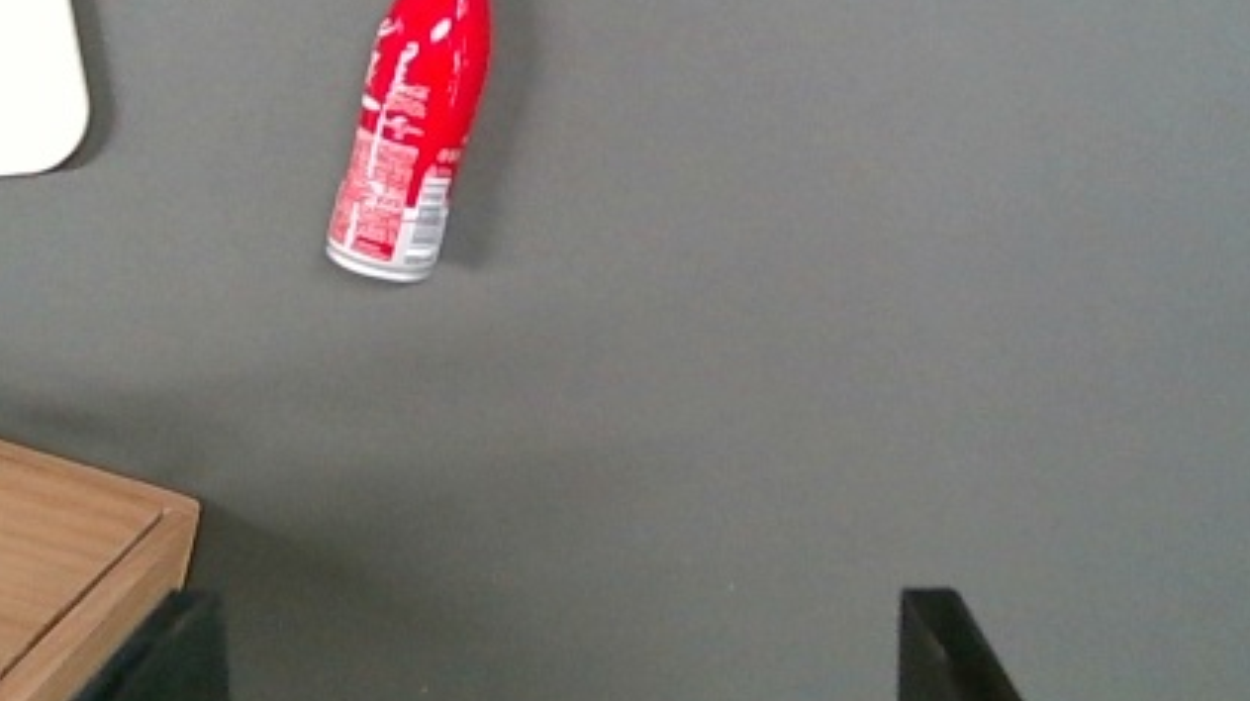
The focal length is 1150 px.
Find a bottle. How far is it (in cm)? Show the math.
Location: (414, 84)
Opposite edges: (370, 64), (482, 92)
Size in the image = sqrt((482 - 370)^2 + (92 - 64)^2) = 115 px
Real size ≈ 5.2 cm
Distance from the camera = focal length * real size / size in the image = 1150 * 5.2 / 115 = 52.0 cm
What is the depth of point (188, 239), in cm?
58.0
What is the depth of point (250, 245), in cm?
58.1
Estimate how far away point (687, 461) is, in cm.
59.7
